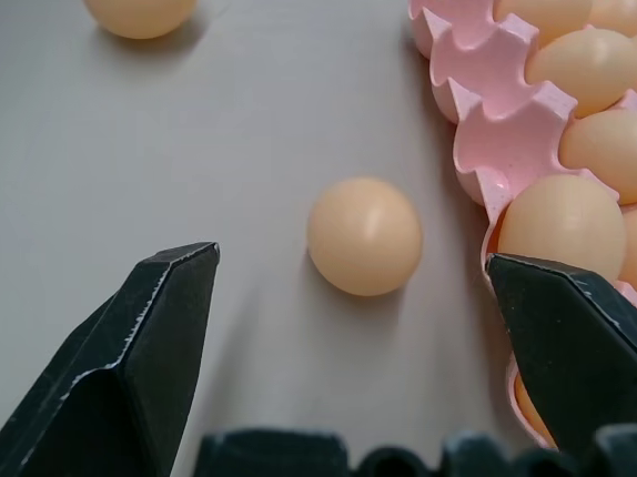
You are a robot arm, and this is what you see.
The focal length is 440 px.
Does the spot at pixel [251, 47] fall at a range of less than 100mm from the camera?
No
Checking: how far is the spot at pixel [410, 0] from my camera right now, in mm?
Estimated at 217mm.
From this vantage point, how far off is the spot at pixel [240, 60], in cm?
I'd say 20.2cm.
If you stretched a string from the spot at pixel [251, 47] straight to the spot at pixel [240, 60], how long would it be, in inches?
Just about 0.4in.
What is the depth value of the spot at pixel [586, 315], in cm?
I'd estimate 6.7cm.
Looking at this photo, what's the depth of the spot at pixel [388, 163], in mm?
It's roughly 194mm from the lens.
